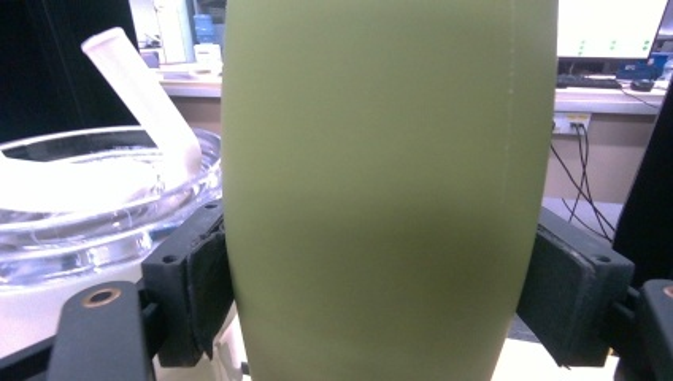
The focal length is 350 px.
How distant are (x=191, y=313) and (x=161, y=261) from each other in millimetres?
13

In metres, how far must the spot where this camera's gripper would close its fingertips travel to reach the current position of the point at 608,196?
1.566

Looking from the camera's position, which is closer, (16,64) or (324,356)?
(324,356)

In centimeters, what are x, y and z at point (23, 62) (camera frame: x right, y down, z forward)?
(-103.0, -42.6, 113.0)

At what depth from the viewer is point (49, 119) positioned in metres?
1.228

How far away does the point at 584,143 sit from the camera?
4.038 ft

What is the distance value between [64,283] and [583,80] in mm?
1690

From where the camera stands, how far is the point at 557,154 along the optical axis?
50.24 inches

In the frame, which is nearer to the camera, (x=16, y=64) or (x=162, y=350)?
(x=162, y=350)

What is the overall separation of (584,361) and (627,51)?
1790 mm

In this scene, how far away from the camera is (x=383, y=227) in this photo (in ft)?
0.185

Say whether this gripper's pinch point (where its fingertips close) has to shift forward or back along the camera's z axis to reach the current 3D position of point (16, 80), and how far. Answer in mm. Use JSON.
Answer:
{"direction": "forward", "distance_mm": 1009}

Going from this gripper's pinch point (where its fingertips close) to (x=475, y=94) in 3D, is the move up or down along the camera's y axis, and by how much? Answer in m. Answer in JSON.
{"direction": "up", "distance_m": 0.023}

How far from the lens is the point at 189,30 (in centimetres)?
319.1

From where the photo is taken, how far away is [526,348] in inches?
13.77

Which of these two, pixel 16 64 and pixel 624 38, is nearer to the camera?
pixel 16 64

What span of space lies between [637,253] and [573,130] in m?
0.450

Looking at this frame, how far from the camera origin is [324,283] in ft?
0.203

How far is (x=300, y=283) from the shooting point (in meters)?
0.063

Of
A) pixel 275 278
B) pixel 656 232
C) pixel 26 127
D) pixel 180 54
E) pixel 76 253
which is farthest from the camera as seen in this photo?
pixel 180 54

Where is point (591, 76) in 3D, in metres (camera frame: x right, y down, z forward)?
(1.043, -0.469, 1.392)

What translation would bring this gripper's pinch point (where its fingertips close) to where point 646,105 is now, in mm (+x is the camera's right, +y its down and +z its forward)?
(1010, -291, 1007)

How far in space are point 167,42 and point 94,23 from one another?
2.364 metres

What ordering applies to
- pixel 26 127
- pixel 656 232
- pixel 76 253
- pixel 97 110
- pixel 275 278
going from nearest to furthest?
pixel 275 278 → pixel 76 253 → pixel 656 232 → pixel 26 127 → pixel 97 110

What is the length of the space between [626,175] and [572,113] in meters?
0.316

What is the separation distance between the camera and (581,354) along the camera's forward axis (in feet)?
0.236

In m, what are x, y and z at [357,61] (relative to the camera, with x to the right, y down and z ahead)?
(0.003, -0.019, 0.050)
